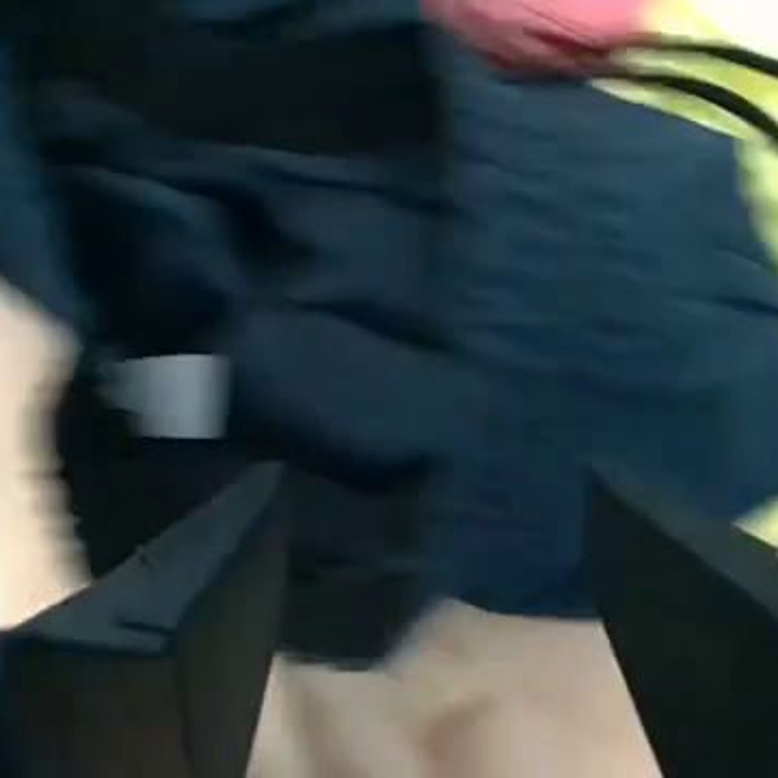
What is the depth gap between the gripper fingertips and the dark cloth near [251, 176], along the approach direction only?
7.9 in from the fingertips.

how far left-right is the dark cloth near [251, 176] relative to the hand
About 2.5 in left, I think.

